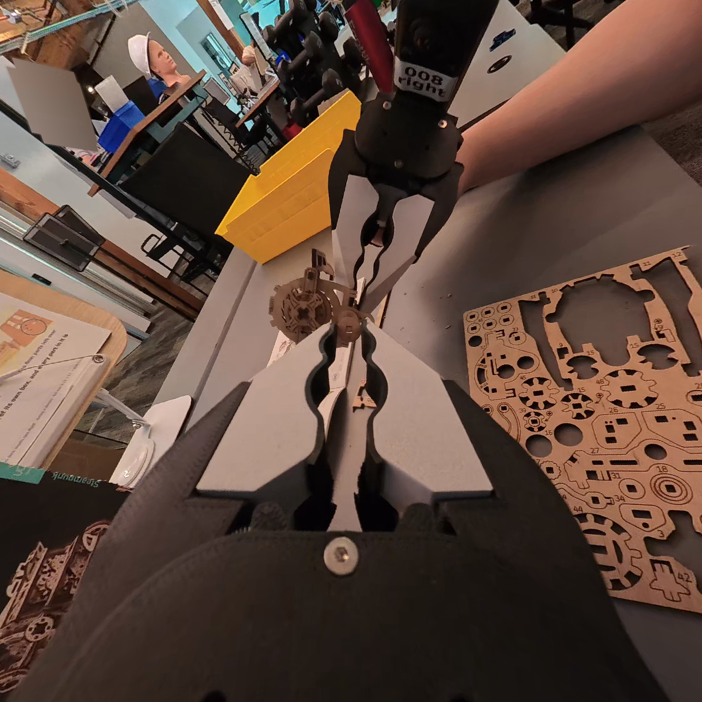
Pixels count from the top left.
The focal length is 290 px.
- the spot at (x=408, y=41) range from camera: 0.16 m
- the spot at (x=693, y=170) camera range: 0.90 m
- the spot at (x=538, y=305) camera depth: 0.22 m
- the spot at (x=659, y=543)-to-spot at (x=166, y=65) depth gap: 2.02 m
- distance the spot at (x=166, y=65) to the spot at (x=538, y=305): 3.19 m
- depth to the spot at (x=599, y=540): 0.14 m
